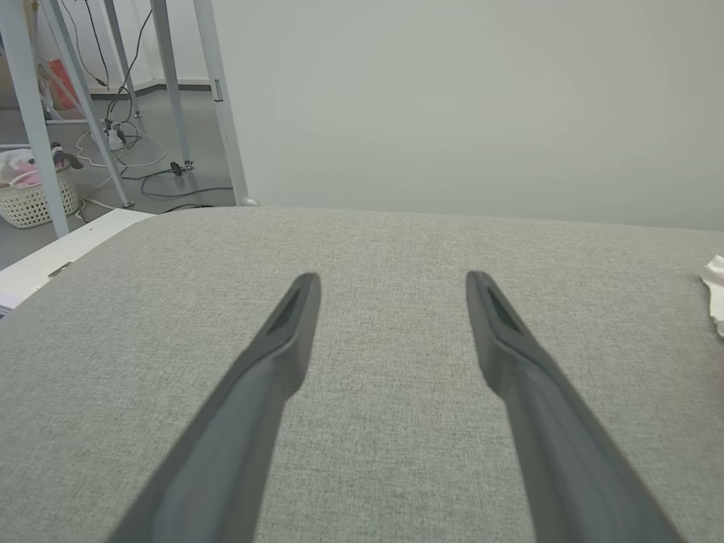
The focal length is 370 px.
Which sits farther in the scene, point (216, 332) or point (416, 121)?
point (416, 121)

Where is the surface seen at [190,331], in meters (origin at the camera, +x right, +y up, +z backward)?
(-0.121, -0.042, -0.264)

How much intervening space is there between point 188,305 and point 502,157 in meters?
0.511

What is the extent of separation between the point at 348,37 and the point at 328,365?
49.1cm

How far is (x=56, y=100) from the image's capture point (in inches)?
90.82

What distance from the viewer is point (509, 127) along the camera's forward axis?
1.808 feet

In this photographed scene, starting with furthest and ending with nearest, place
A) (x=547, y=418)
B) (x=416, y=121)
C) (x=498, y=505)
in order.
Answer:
(x=416, y=121), (x=498, y=505), (x=547, y=418)

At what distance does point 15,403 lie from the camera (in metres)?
0.224

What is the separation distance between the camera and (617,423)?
19.6 centimetres

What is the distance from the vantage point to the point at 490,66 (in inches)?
19.94

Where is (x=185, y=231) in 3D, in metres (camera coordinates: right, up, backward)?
(-0.186, 0.042, -0.391)

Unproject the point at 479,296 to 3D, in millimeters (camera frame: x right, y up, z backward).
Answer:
(31, -6, -95)

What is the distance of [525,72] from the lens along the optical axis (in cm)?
50.3

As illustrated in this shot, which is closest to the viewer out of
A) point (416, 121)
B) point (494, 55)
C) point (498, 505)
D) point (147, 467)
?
point (498, 505)

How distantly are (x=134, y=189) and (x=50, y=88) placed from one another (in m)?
1.679

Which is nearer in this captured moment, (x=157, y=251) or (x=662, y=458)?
(x=662, y=458)

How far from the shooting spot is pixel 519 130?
1.809ft

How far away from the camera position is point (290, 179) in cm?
67.7

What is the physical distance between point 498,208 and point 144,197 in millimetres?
1226

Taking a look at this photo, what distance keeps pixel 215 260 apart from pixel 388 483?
0.797ft

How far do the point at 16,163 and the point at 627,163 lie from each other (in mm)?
1594

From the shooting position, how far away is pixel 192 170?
1.510 meters
